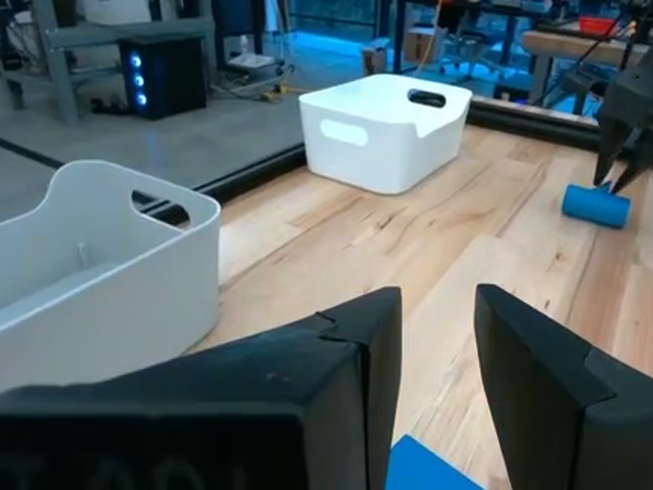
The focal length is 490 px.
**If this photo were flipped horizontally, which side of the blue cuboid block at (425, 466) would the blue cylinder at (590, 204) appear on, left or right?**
left

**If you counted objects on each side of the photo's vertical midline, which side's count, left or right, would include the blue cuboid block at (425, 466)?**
right

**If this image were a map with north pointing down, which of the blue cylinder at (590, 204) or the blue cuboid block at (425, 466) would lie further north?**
the blue cuboid block

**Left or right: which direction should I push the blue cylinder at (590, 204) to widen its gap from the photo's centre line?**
right

